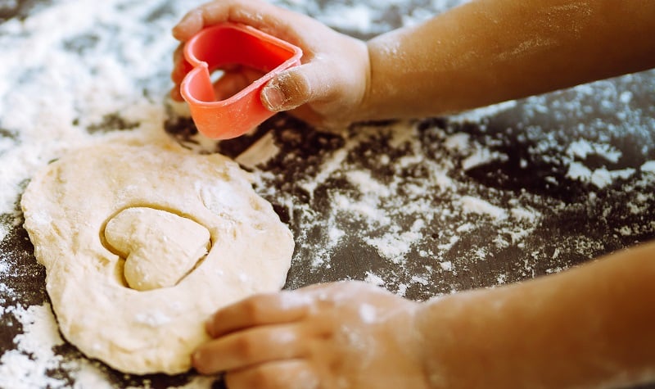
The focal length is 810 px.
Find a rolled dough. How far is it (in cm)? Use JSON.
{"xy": [154, 242], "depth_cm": 41.5}
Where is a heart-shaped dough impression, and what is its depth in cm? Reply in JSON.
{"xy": [155, 246], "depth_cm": 41.4}
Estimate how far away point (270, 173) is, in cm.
48.5
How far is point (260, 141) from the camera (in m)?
0.50
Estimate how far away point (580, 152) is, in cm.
50.9
